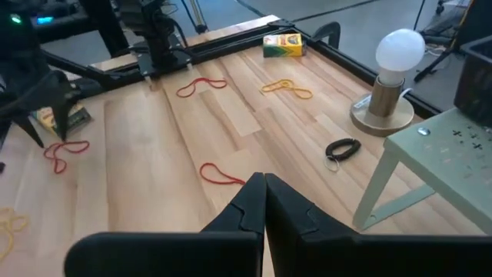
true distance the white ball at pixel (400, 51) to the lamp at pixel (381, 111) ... 10.6 cm.
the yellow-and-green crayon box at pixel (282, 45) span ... 10.0 cm.
